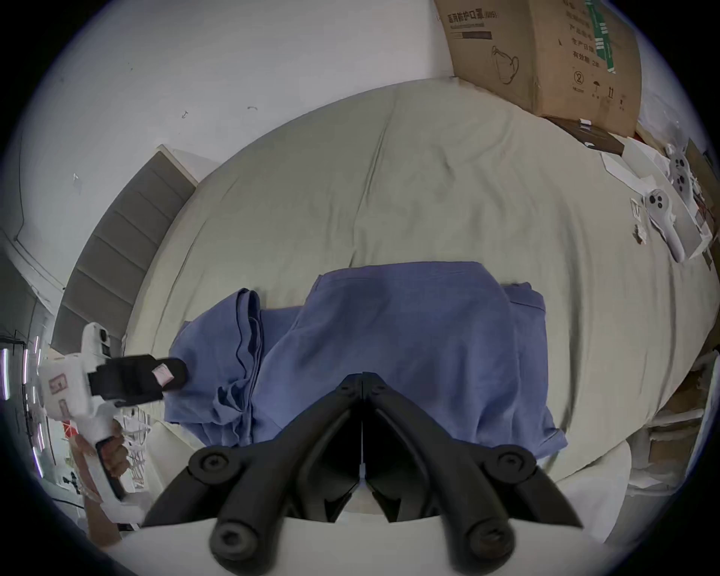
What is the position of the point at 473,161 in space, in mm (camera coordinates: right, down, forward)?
(163, -182, 244)

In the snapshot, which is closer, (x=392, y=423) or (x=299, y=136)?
(x=392, y=423)

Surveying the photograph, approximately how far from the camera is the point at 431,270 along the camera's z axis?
184 mm

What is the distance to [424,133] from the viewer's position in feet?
1.041

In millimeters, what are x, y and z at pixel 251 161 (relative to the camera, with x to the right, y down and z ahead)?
(-383, -448, 602)

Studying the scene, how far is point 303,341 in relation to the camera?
17.6 centimetres

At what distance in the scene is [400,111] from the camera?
408 mm

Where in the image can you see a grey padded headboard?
(116, 254)

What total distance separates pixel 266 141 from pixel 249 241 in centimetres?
68.3

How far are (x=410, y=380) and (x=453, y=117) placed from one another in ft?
1.627

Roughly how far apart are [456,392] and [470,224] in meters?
0.167

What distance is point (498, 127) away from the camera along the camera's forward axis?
0.896 ft

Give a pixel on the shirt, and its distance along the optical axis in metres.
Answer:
(409, 351), 0.157 metres

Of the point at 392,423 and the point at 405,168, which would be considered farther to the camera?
the point at 405,168

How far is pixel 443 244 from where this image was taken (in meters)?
0.201

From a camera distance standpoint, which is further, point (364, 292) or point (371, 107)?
point (371, 107)

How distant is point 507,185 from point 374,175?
18.9cm

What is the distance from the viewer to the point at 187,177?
88.2 centimetres

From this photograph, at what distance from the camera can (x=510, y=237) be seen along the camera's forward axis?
7.02 inches
